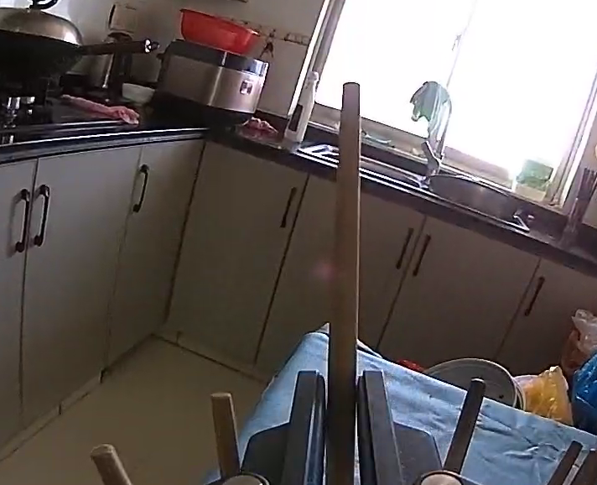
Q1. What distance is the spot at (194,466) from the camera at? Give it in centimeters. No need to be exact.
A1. 123

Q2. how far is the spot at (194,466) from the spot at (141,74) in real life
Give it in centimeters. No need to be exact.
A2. 130

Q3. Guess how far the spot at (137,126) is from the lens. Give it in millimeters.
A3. 1237

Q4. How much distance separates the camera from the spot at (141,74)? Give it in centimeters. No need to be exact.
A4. 171

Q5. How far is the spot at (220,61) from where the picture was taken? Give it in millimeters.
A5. 1463

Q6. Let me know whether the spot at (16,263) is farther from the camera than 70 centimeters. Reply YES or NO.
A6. YES

